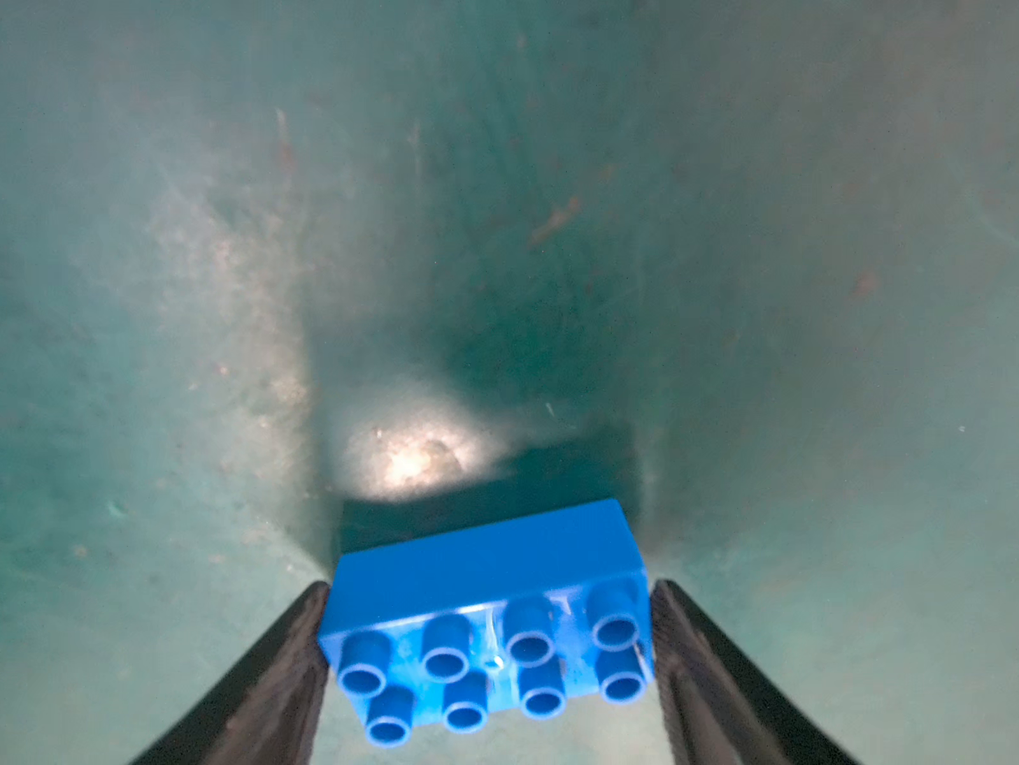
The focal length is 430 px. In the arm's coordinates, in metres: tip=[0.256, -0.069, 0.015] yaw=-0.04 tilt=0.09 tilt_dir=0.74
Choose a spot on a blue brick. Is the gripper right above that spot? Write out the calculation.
Blue brick: at (483, 622)
Where the gripper would land: (492, 616)
Gap right in the picture ≈ -0.003 m
Gap up in the picture ≈ 0.016 m
Picture right, in the arm's axes = (cos(yaw), sin(yaw)) = (cos(-0.04), sin(-0.04)) = (0.999, -0.040)
Picture up, in the arm's axes = (-sin(yaw), cos(yaw)) = (0.040, 0.999)
Move = gap right × picture right + gap up × picture up = -0.003 × (0.999, -0.040) + 0.016 × (0.040, 0.999) = (-0.002, 0.016) m
Target = tip + move = (0.256, -0.069) + (-0.002, 0.016) = (0.254, -0.053) m
Distance to move = √((-0.002)² + 0.016²) = 0.016 m
Lined up (within 0.02 m)? 0.016 < 0.02, so yes
